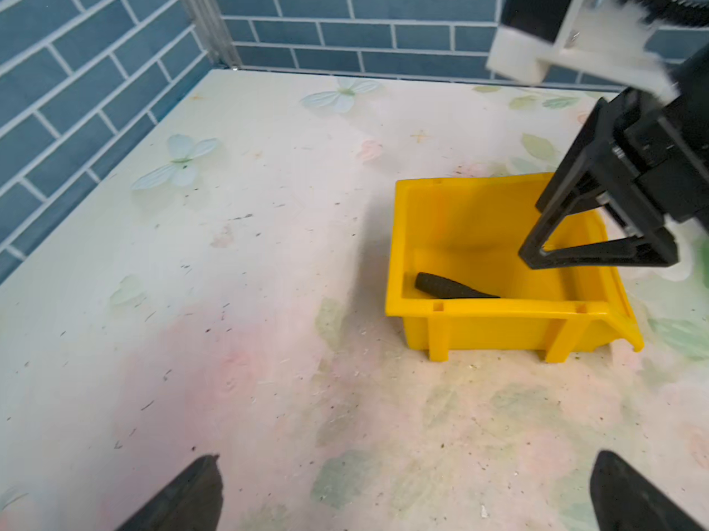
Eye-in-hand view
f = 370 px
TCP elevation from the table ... 0.19m
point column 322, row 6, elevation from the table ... 0.07m
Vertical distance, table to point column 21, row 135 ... 0.08m
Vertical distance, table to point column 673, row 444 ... 0.00m
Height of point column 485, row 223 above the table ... 0.04m
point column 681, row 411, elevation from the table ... 0.00m
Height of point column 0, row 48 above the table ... 0.14m
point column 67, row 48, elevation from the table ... 0.12m
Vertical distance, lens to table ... 0.30m
